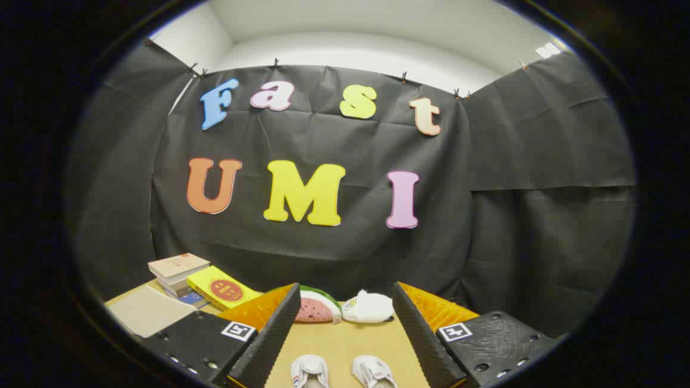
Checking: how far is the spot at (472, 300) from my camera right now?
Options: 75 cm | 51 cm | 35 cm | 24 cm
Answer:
75 cm
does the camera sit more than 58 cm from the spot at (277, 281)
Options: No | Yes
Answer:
Yes
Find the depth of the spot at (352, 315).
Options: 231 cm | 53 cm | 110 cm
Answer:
53 cm
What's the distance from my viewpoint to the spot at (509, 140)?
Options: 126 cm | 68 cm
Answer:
68 cm
